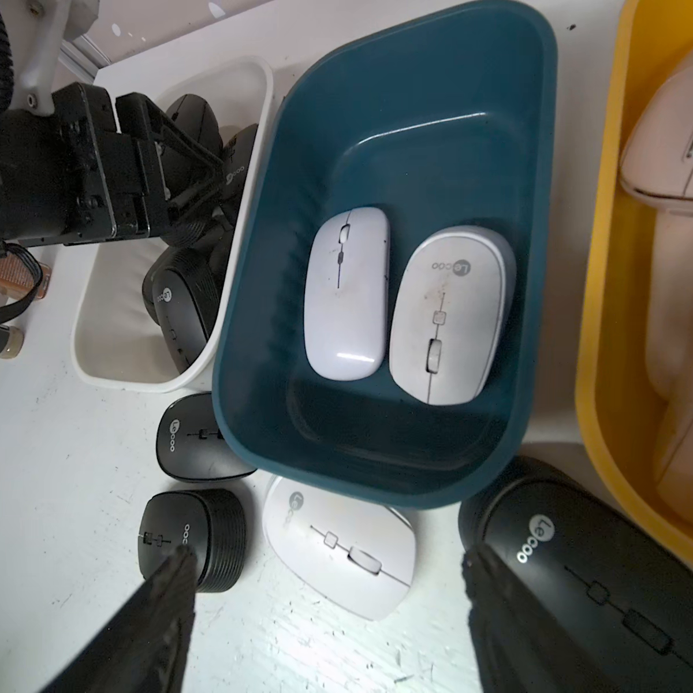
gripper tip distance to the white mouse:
11.7 centimetres.
